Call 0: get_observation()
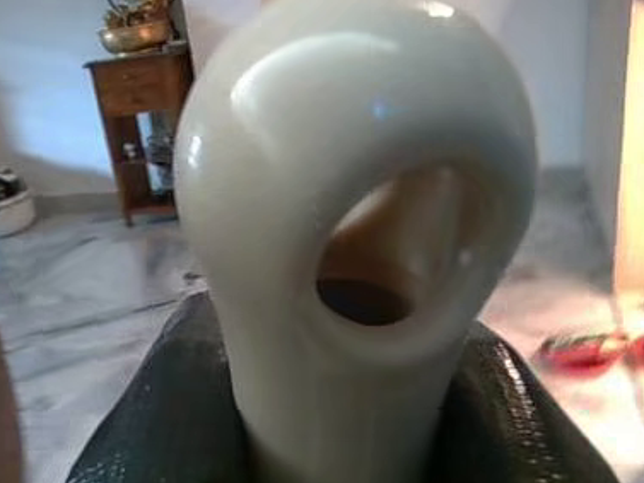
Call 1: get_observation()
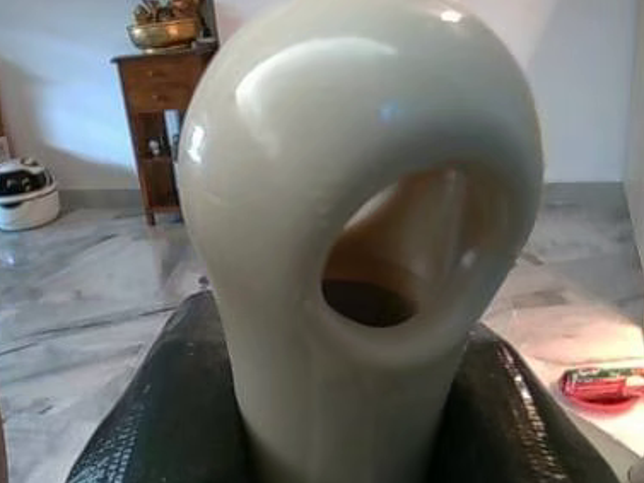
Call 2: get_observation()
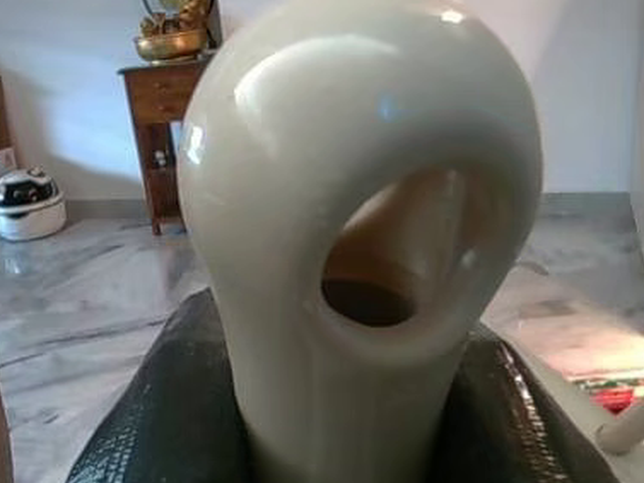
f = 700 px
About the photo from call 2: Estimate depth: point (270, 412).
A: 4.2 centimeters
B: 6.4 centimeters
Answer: B: 6.4 centimeters
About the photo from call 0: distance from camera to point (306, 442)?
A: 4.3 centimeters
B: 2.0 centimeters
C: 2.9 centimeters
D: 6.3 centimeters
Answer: D: 6.3 centimeters
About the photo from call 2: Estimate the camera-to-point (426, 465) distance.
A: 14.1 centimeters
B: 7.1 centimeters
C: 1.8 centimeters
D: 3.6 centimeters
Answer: B: 7.1 centimeters
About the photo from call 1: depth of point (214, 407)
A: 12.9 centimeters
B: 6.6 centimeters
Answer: B: 6.6 centimeters
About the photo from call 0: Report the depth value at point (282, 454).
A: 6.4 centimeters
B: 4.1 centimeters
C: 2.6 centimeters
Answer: A: 6.4 centimeters
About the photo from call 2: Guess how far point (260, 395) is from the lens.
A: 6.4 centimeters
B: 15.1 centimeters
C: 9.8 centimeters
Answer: A: 6.4 centimeters
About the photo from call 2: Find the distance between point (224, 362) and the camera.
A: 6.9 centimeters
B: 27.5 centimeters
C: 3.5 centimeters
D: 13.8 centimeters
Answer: A: 6.9 centimeters
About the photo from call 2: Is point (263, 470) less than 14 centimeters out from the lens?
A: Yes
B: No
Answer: A: Yes
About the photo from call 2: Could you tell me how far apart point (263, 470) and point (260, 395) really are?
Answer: 0.9 centimeters
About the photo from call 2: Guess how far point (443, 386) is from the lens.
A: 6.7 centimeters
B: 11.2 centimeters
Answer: A: 6.7 centimeters
